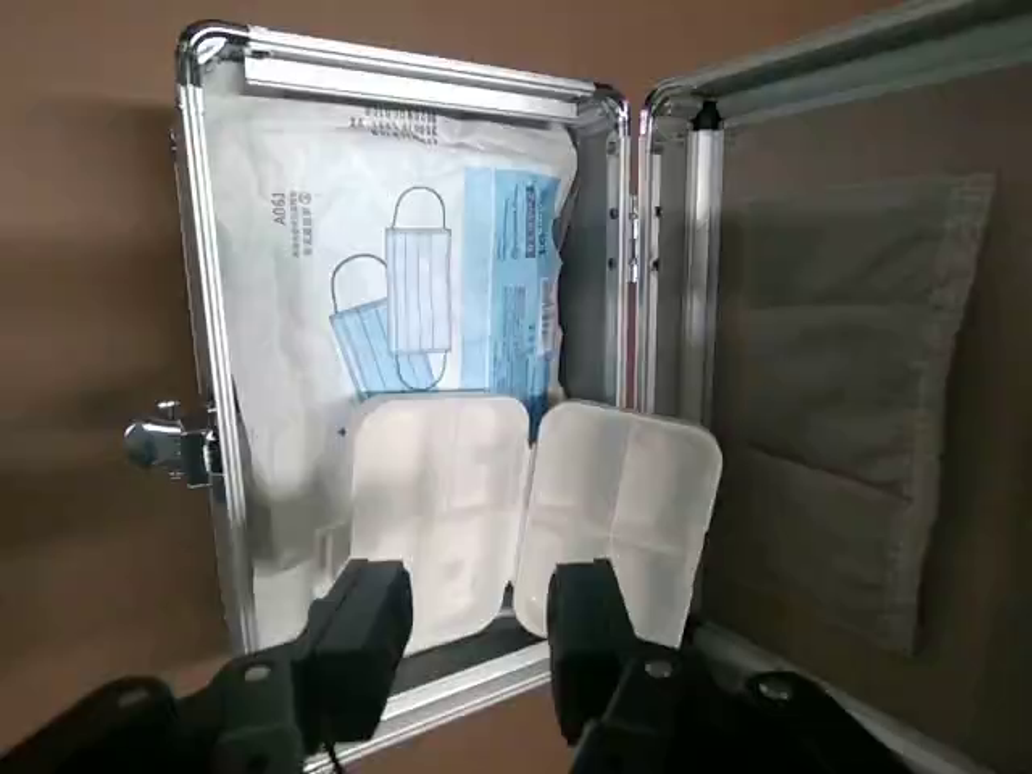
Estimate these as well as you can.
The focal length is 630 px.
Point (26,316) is zero millimetres above the table.
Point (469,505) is eighty-nine millimetres above the table.
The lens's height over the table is three hundred twenty-four millimetres.
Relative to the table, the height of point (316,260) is ninety-five millimetres.
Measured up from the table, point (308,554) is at eighty-five millimetres.
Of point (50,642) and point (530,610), point (50,642) is lower.
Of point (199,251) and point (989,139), point (989,139) is higher.
